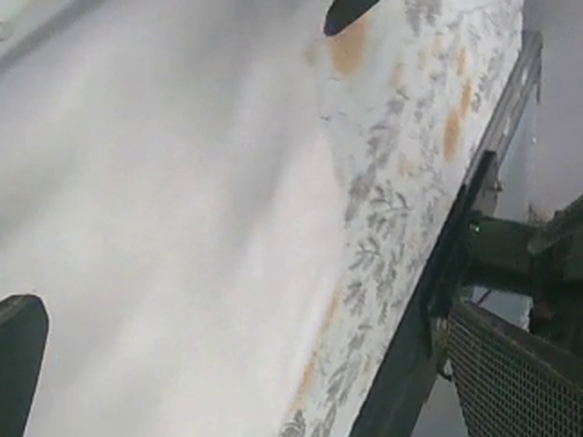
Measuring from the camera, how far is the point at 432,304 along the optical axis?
56.8 cm

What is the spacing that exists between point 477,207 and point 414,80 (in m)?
0.22

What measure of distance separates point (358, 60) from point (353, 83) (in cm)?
1.2

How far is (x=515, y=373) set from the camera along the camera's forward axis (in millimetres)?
113

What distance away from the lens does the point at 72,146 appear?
187mm

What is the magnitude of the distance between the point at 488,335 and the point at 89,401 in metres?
0.13

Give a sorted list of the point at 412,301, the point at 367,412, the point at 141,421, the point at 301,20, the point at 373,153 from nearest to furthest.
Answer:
the point at 141,421 < the point at 301,20 < the point at 373,153 < the point at 367,412 < the point at 412,301

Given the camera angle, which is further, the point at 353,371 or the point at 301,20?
the point at 353,371

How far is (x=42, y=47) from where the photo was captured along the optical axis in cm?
17.8

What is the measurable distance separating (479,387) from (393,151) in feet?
1.03

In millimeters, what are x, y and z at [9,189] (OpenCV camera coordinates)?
(-71, -7, 175)

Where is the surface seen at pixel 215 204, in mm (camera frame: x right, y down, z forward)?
(-27, -5, 248)

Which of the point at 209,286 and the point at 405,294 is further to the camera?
the point at 405,294

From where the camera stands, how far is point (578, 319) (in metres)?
0.57

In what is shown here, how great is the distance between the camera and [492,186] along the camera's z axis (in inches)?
26.49

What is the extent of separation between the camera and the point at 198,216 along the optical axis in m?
0.24

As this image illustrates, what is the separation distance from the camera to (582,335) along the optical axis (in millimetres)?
2622

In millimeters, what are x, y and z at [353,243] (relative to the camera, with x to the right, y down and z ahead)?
(35, 14, 402)

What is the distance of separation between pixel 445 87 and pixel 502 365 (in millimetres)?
416

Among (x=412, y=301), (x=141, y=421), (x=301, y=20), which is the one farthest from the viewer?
(x=412, y=301)

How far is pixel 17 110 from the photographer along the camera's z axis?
6.81 inches

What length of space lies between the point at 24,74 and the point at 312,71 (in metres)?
0.16
